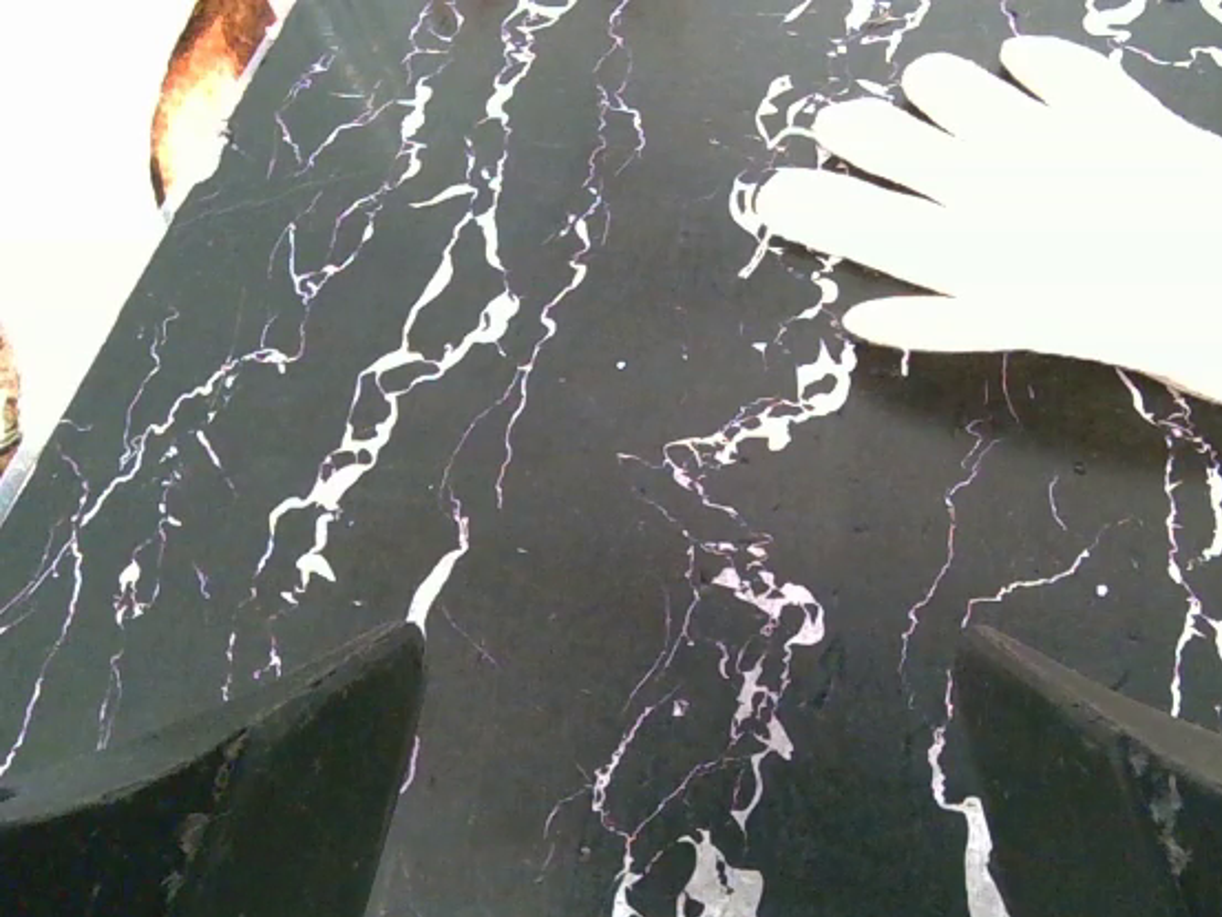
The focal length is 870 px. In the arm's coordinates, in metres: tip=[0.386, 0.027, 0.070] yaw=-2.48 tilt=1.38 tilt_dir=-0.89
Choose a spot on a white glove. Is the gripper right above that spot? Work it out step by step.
White glove: pixel (1088, 226)
Where the gripper would land: (716, 747)
Gap right in the picture ≈ 0.109 m
Gap up in the picture ≈ 0.142 m
Picture right, in the arm's axes = (cos(yaw), sin(yaw)) = (cos(-2.48), sin(-2.48)) = (-0.789, -0.614)
Picture up, in the arm's axes = (-sin(yaw), cos(yaw)) = (0.614, -0.789)
Move = gap right × picture right + gap up × picture up = 0.109 × (-0.789, -0.614) + 0.142 × (0.614, -0.789) = (0.001, -0.179) m
Goal = tip + move = (0.386, 0.027) + (0.001, -0.179) = (0.387, -0.152) m
Distance to move = √(0.001² + (-0.179)²) = 0.179 m
Lined up (within 0.02 m)? 0.179 ≥ 0.02, so no
